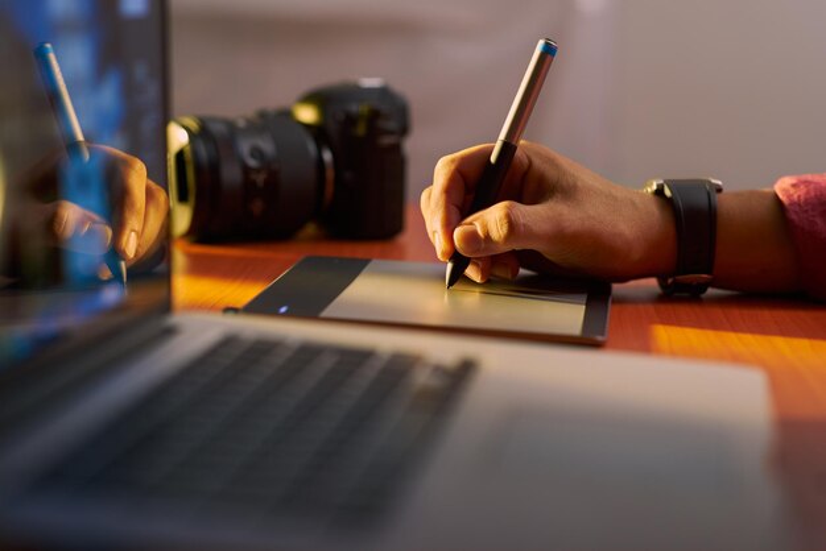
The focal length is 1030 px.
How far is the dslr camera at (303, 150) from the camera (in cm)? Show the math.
Endpoints: (168, 163), (405, 159)
Physical size ~ 23.1 cm
Size in the image = sqrt((405 - 168)**2 + (163 - 159)**2) = 237 px
Depth = focal length * physical size / size in the image = 1030 * 23.1 / 237 = 100.4 cm
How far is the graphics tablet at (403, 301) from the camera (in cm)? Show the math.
Endpoints: (271, 283), (608, 313)
Physical size ~ 23.3 cm
Size in the image = sqrt((608 - 271)**2 + (313 - 283)**2) = 338 px
Depth = focal length * physical size / size in the image = 1030 * 23.3 / 338 = 71.0 cm
